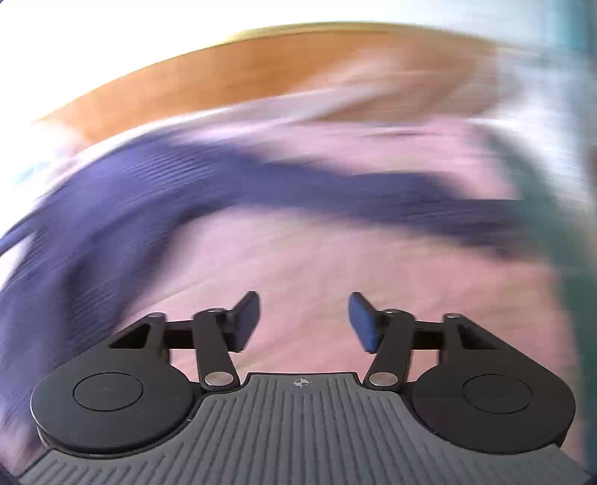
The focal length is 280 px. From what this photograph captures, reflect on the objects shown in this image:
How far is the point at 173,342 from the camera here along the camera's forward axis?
86mm

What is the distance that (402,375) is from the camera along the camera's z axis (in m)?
0.06

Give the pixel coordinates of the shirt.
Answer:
[93, 208]

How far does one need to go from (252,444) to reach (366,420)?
0.91 inches

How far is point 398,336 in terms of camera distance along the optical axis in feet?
0.27

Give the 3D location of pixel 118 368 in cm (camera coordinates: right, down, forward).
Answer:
(-4.9, 3.0, 5.7)

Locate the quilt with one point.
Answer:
[317, 269]

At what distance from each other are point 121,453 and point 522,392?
3.56 inches

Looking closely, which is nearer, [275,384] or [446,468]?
[446,468]

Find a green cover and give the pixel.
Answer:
(560,208)

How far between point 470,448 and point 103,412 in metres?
0.08

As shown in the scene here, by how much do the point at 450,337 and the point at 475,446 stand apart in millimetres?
45

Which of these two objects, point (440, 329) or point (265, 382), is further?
point (440, 329)

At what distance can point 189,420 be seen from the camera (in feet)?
0.15

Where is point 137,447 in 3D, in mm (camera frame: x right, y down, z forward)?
(-33, 38, 37)

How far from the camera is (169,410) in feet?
0.16

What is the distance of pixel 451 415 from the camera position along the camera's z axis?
0.150 ft

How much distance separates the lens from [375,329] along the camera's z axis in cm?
9.7

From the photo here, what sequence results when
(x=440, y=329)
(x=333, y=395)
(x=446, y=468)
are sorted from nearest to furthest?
(x=446, y=468) → (x=333, y=395) → (x=440, y=329)

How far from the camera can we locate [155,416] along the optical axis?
0.04 meters
